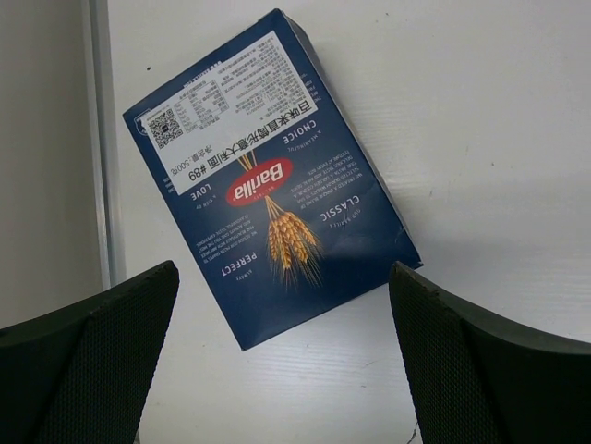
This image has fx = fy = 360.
(1) Which is the far one, point [318, 138] or point [27, 199]?
Solution: I think point [27, 199].
(2) Say which is nearer to the lens: point [206, 191] or point [164, 218].
Solution: Going with point [206, 191].
(3) Could you check which is nearer to the camera, point [110, 37] or point [367, 19]?
Solution: Point [367, 19], I think.
(4) How far does point [507, 414] lie from the point of view of this shot, in centimetres?
Solution: 6.4 centimetres.
(5) Estimate the true distance between point [367, 19] and point [110, 37]. Answer in centimetres.
Solution: Approximately 24.7 centimetres.
(6) Point [206, 191] is how far from point [27, 199], in centimetres?
Solution: Close to 26.1 centimetres.
